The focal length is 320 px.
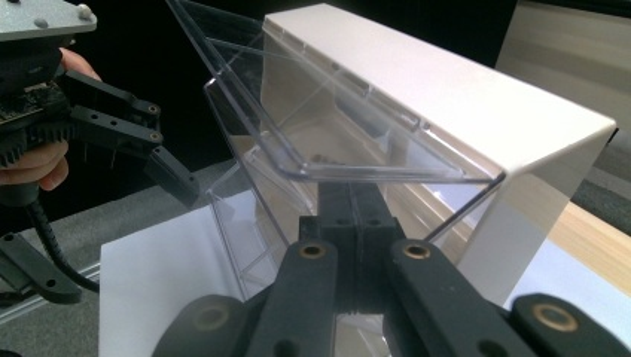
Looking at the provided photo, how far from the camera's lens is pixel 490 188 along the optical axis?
12.7cm

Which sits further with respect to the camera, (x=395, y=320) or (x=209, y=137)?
(x=209, y=137)

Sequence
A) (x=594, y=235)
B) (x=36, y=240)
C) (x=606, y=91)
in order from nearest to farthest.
(x=594, y=235)
(x=606, y=91)
(x=36, y=240)

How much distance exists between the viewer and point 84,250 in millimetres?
1297

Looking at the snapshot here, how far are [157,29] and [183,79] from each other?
0.607 feet

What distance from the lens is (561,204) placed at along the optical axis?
16.6 cm

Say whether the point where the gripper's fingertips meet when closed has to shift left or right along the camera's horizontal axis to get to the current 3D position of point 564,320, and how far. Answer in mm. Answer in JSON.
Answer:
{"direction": "right", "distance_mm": 31}

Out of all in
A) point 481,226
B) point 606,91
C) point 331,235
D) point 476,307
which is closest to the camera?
point 476,307

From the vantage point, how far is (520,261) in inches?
7.42

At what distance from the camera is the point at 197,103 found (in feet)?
4.083

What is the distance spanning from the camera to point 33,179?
190 mm

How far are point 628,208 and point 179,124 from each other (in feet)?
5.791

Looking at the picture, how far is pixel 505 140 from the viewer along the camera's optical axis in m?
0.134

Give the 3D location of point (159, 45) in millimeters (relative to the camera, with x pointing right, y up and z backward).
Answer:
(-511, 438, -1060)

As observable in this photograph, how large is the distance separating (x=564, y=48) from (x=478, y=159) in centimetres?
151.6

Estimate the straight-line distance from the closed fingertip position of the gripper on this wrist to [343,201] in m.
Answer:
0.019

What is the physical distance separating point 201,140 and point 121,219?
497 mm

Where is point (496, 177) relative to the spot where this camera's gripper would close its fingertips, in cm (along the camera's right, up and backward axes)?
(6.2, 0.7, -1.3)

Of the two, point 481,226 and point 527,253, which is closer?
point 481,226

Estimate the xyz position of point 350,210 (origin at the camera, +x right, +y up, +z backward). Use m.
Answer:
(0.010, -0.009, -0.088)

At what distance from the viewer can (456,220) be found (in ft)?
0.426

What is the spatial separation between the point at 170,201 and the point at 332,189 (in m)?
1.501

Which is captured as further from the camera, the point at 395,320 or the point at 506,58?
the point at 506,58

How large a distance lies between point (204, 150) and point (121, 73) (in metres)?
0.437

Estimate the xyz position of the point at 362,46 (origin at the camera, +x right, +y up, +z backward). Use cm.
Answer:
(3.3, 9.2, -22.6)

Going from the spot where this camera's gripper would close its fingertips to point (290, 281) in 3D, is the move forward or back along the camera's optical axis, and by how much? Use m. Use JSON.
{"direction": "back", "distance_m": 0.052}

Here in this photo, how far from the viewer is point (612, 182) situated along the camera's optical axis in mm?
1337
